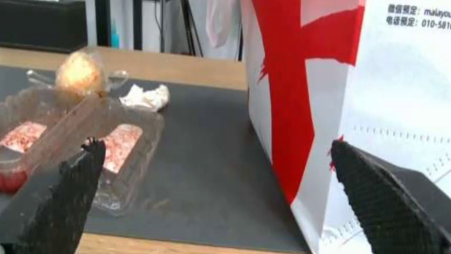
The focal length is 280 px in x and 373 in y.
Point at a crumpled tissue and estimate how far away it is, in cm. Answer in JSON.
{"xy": [146, 96], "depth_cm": 49.0}
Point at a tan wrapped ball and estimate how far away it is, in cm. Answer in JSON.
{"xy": [79, 74], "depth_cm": 48.4}
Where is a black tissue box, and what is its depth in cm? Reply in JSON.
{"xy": [38, 22], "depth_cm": 72.9}
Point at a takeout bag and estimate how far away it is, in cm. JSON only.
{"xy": [361, 74], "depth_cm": 22.5}
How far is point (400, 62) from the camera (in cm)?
22.1
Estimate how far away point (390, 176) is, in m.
0.093
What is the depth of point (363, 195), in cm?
10.5
